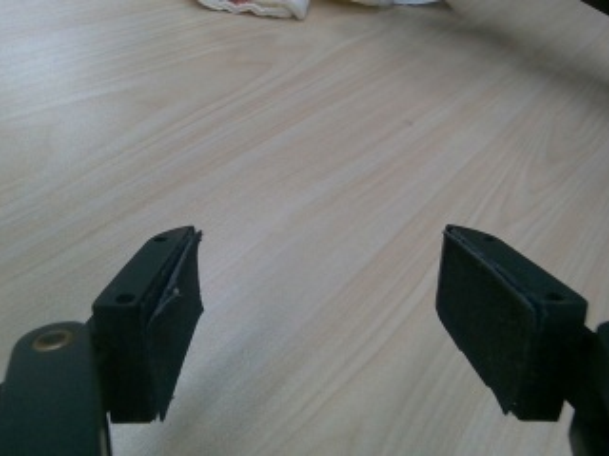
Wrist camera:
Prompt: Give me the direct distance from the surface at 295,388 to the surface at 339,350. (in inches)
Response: I'd say 0.9in.

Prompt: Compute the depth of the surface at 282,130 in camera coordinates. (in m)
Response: The surface at 282,130 sits about 0.227m away.

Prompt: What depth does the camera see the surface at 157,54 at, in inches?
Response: It's about 9.3in away.

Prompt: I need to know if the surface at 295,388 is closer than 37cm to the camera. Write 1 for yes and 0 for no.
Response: 1

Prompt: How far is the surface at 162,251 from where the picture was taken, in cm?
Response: Depth: 8.5cm.

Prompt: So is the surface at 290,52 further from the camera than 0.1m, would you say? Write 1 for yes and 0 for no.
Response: 1

